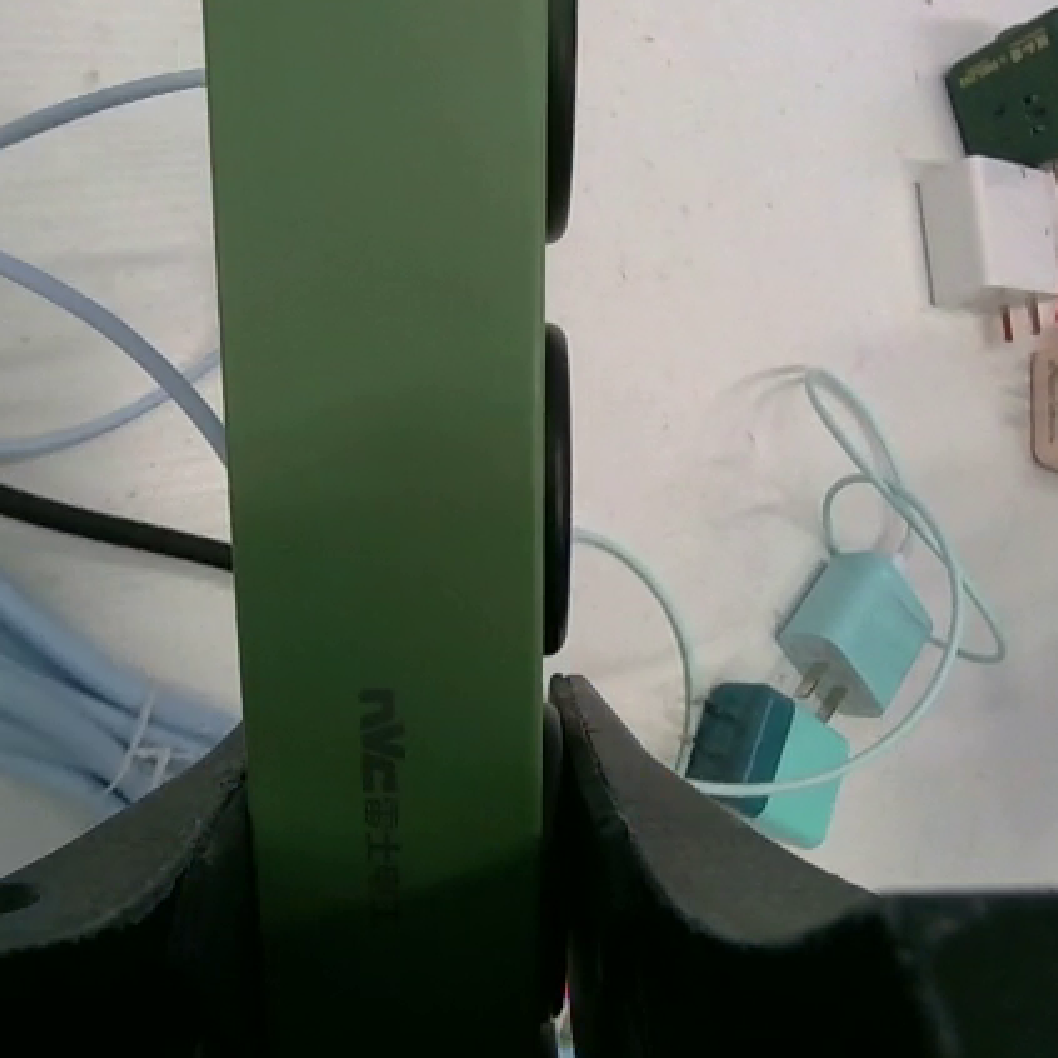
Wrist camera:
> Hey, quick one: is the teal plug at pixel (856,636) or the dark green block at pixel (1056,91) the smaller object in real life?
teal plug
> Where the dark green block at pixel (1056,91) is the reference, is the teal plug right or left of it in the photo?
left
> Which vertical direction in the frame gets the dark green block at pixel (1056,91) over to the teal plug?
down
